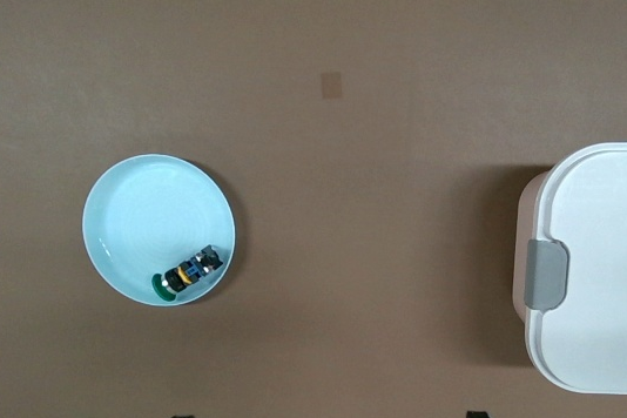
- Measure the width of the plate seen at (154,209) from the image. Answer in mm. Roughly is fine. Digits only.
= 188
